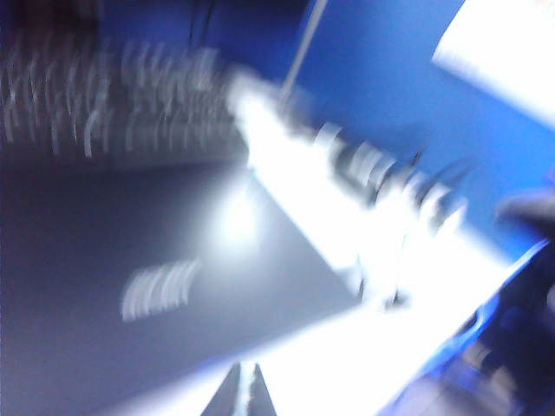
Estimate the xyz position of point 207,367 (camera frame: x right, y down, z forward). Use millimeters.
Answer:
(-51, 105, 263)

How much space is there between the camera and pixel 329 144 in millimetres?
609

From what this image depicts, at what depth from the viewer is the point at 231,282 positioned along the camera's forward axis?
32.2cm

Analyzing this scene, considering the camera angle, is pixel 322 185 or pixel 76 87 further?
pixel 322 185

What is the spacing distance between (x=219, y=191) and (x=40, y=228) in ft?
0.53

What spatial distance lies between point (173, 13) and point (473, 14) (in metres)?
0.46

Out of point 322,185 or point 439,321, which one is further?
point 322,185

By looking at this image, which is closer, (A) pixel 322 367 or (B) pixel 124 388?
(B) pixel 124 388

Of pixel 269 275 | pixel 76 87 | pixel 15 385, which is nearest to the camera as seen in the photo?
pixel 15 385

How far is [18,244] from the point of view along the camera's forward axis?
0.27 meters

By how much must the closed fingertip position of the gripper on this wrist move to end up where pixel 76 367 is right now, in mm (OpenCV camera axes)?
(-112, 54, 136)

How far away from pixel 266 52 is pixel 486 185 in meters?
0.47

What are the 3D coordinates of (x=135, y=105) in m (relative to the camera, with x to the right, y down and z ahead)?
(-0.165, -0.115, 0.437)

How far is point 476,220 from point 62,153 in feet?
1.97

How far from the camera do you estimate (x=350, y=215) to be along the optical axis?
1.610 ft

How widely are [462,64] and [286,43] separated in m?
0.34

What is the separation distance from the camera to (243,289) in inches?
12.65

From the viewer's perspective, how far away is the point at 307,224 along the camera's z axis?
0.45 m

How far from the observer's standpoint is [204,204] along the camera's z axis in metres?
0.38

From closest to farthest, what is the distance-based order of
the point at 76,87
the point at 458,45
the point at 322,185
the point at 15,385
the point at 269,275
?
the point at 15,385 < the point at 269,275 < the point at 76,87 < the point at 322,185 < the point at 458,45

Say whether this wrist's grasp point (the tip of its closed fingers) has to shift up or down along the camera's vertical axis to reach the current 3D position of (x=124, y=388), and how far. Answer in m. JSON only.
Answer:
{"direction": "down", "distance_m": 0.068}

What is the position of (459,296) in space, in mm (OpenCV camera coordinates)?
(192, 97, 436)

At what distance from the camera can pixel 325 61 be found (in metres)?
0.81

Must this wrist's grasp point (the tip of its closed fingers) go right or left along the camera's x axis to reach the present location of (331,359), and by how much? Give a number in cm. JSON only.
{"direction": "right", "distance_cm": 4.6}

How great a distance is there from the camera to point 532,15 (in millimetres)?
544

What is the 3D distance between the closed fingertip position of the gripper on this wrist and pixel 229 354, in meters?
0.19

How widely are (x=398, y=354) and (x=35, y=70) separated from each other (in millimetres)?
435
